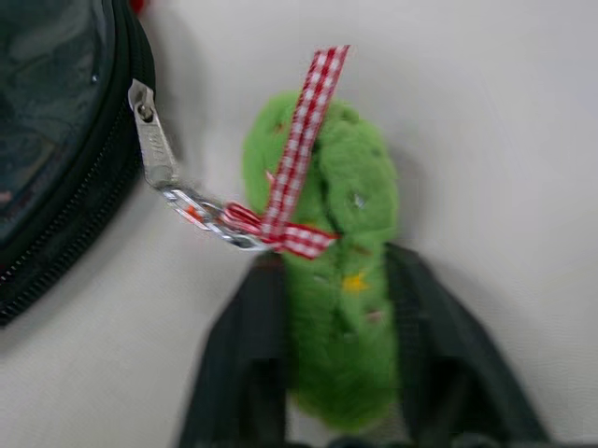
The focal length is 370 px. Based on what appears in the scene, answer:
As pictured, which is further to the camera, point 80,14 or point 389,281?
point 80,14

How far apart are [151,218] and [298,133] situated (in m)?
0.054

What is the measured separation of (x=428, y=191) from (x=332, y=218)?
33 millimetres

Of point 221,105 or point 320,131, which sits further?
point 221,105

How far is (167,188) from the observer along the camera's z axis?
4.31 inches

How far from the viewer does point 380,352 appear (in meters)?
0.081

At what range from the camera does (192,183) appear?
115 mm

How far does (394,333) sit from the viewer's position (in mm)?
81

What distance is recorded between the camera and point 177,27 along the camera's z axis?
0.147 metres

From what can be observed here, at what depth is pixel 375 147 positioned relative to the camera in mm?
94

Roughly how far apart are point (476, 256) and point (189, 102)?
4.14 inches

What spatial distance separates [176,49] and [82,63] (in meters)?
0.038

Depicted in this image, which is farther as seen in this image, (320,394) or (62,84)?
(62,84)

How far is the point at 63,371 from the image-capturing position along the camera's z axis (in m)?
0.099

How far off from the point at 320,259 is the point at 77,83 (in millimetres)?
93

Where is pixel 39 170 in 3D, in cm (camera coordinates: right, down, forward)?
(-6.9, -1.5, 9.9)

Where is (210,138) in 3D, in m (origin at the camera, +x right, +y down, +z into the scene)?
(-0.028, -0.028, 0.122)

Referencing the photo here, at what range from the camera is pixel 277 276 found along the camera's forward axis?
3.24 inches

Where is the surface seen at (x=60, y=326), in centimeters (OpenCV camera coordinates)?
(-6.6, 2.9, 10.3)

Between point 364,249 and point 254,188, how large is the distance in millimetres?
34

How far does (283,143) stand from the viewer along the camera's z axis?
9.4 cm
